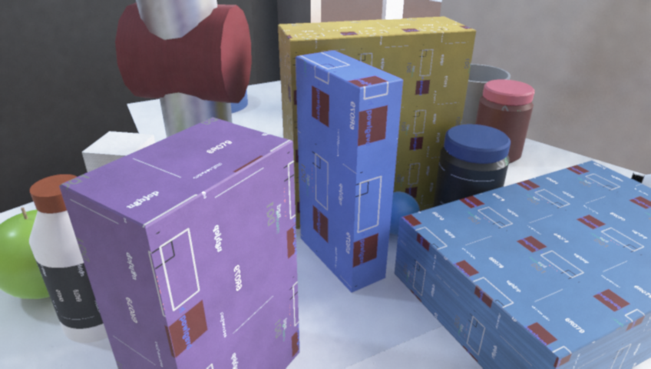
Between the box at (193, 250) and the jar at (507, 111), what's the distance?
46.3cm

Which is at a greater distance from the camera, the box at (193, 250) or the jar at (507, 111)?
The jar

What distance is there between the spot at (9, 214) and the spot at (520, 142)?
59.6cm

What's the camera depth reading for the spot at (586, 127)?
87.7cm

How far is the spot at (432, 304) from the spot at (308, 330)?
10.1cm

